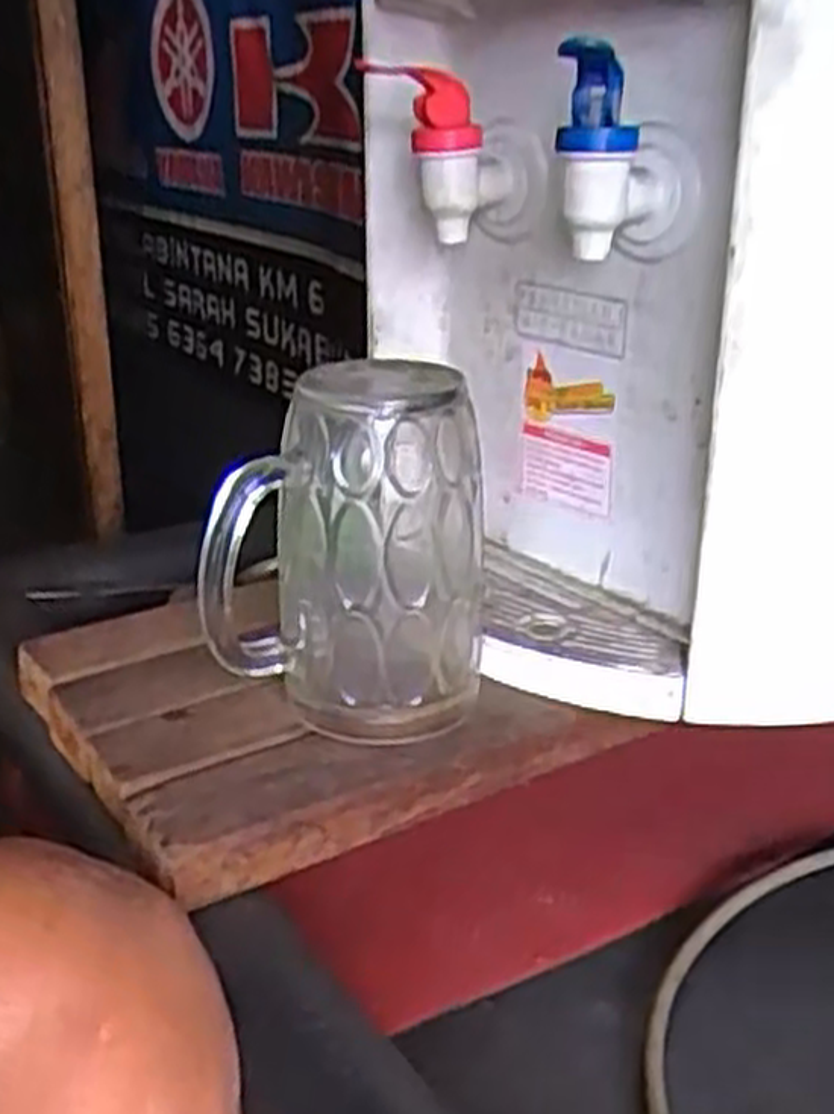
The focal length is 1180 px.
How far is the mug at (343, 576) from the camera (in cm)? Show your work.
Opposite edges: (338, 361), (340, 741)
Physical size ~ 14.1 cm
Size in the image = sqrt((340 - 338)**2 + (741 - 361)**2) = 380 px
Distance from the camera = focal length * physical size / size in the image = 1180 * 14.1 / 380 = 43.8 cm
